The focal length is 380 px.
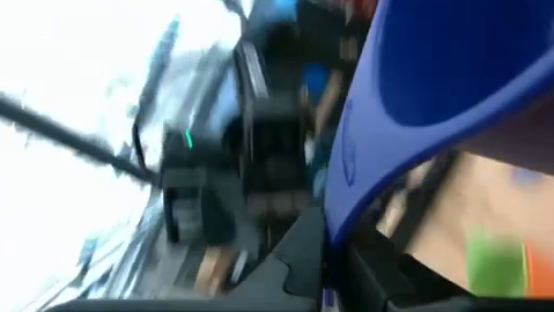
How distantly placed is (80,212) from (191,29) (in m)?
2.265

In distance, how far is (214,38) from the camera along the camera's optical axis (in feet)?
12.683

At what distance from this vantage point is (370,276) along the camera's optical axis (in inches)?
2.55

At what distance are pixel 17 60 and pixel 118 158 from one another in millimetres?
2627

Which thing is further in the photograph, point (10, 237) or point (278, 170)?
point (10, 237)

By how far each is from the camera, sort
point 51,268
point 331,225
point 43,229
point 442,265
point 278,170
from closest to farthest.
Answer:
point 331,225 < point 278,170 < point 442,265 < point 43,229 < point 51,268

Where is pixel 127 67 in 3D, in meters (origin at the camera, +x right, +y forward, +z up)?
(-1.546, 3.893, 0.917)

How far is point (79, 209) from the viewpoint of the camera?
379.7 cm

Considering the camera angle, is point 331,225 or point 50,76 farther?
point 50,76

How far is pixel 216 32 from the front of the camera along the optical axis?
386.1 centimetres

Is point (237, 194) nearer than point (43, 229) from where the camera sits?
Yes

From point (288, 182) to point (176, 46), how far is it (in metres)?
3.943

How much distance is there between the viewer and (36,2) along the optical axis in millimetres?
2628

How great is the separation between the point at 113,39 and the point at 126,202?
1894mm

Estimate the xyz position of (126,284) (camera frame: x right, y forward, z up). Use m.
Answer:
(-1.724, 4.288, -1.481)

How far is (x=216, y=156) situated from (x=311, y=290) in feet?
1.012

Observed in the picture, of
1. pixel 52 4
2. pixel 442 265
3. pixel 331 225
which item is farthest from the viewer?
pixel 52 4

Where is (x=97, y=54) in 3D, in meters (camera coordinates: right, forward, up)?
(-1.670, 3.498, 0.943)

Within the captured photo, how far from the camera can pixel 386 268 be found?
0.220 feet

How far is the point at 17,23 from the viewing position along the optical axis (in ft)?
8.424

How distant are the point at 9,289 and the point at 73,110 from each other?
1660mm

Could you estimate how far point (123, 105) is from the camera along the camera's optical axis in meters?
3.858

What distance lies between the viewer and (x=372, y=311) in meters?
0.063
